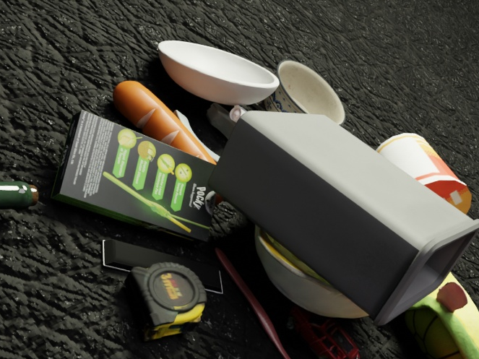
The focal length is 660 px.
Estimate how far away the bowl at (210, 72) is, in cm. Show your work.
Opposite edges: (158, 48), (277, 88)
True size ≈ 15.4 cm
Apparent size = √((277 - 158)² + (88 - 48)²) = 126 px
Depth = focal length · true size / apparent size = 660 · 15.4 / 126 = 80.7 cm
